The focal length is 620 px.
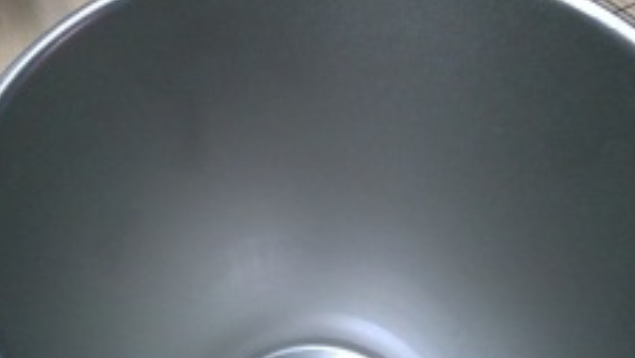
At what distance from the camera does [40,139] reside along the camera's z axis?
7.4 cm

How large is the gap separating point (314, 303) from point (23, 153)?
0.206 ft

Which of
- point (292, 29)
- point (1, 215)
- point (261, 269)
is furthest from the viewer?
point (261, 269)

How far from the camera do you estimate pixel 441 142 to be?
0.093 metres

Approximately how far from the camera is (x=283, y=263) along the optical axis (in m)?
0.111

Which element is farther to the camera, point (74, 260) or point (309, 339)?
point (309, 339)

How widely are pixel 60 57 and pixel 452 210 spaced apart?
0.062 m

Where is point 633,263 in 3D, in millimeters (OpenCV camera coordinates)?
(36, 10, 76)

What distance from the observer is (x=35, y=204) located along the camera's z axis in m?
0.073

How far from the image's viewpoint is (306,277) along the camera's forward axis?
11.3 cm

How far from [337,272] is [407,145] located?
0.029 m

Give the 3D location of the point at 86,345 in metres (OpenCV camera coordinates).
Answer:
(-0.032, 0.023, 0.082)

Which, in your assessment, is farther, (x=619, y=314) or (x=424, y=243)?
(x=424, y=243)

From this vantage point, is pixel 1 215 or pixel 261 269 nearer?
pixel 1 215

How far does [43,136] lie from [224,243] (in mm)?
39

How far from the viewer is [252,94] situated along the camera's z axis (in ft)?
0.306

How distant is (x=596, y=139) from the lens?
0.079m

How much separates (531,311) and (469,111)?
0.100 feet

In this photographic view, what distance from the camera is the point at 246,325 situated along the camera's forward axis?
113 mm

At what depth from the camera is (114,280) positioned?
0.291 feet

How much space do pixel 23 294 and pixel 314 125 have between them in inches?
1.93

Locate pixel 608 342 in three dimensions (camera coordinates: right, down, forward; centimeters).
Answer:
(3.4, 1.9, 7.9)

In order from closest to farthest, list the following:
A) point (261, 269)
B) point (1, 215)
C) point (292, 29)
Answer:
point (1, 215)
point (292, 29)
point (261, 269)
